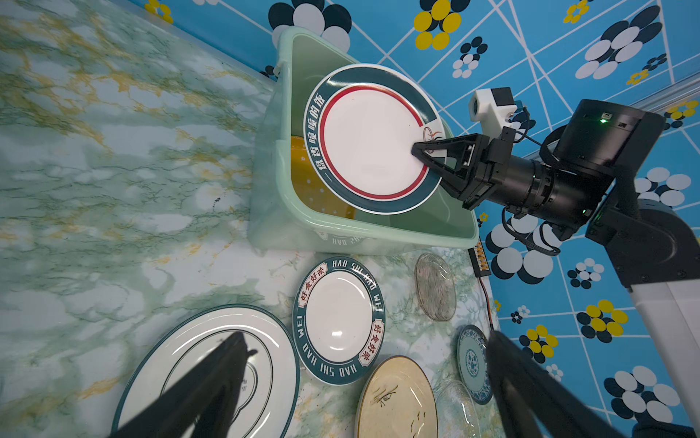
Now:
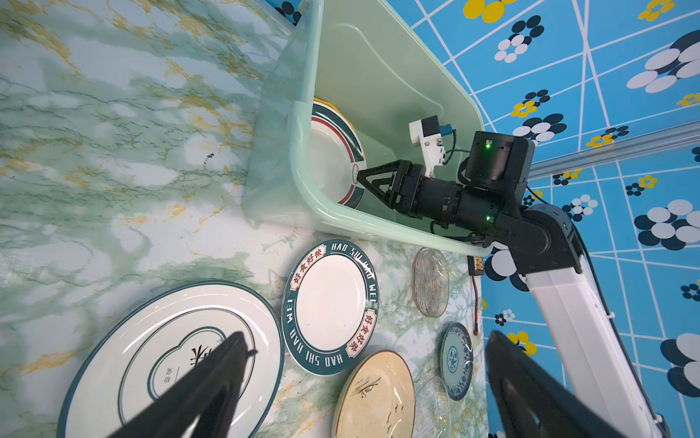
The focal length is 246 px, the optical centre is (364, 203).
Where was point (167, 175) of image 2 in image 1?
[184, 221]
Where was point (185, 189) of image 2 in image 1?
[198, 230]
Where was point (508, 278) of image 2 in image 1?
[515, 275]
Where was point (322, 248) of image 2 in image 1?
[323, 266]
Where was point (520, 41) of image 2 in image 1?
[470, 58]
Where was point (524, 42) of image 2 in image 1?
[474, 59]
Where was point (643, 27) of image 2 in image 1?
[571, 28]
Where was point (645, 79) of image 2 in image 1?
[589, 69]
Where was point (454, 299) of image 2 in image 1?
[464, 302]
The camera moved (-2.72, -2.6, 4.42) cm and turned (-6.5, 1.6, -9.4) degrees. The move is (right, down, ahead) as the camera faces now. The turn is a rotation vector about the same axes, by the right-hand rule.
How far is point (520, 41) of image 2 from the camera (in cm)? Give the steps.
Match in image 1: (470, 58)
Lens distortion: small, but non-square pixels can throw off triangulation
Depth ≈ 45.2 cm
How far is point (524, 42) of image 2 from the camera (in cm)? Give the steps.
Match in image 1: (474, 59)
Lens distortion: small, but non-square pixels can throw off triangulation
Depth ≈ 45.3 cm
